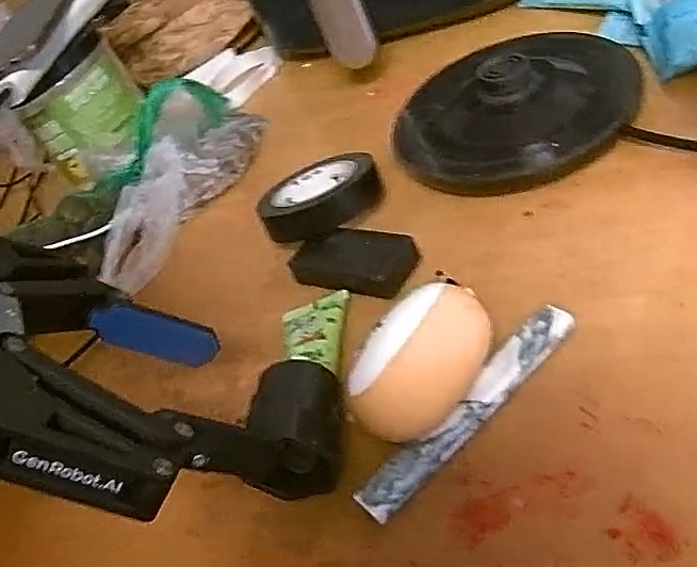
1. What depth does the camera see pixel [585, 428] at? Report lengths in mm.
Depth: 301 mm.
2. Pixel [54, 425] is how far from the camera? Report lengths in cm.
20.6 cm, roughly.
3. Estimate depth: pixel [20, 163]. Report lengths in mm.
798 mm, roughly.
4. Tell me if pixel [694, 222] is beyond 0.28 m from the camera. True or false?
True.
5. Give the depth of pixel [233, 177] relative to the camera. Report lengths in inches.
Maybe 22.0 in.
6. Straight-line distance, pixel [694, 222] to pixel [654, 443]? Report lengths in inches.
Somewhere around 4.9 in.
